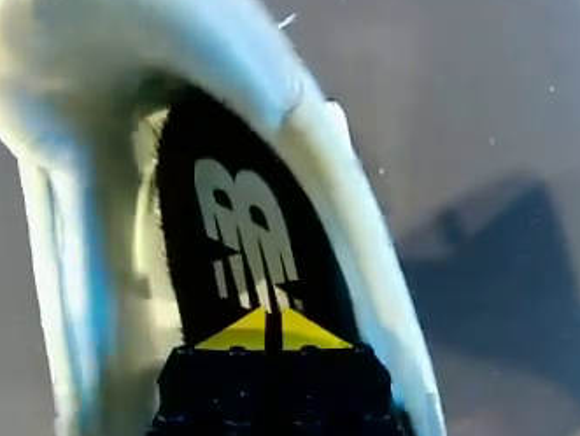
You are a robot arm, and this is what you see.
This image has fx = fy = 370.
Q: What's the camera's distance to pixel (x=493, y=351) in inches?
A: Looks like 6 in.
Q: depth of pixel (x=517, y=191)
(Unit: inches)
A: 6 in.
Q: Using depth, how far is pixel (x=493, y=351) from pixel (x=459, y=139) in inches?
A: The distance is about 4 in.
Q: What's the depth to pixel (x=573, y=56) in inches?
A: That's 6 in.
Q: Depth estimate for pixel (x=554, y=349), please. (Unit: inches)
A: Its depth is about 6 in.
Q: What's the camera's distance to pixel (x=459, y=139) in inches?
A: Approximately 6 in.
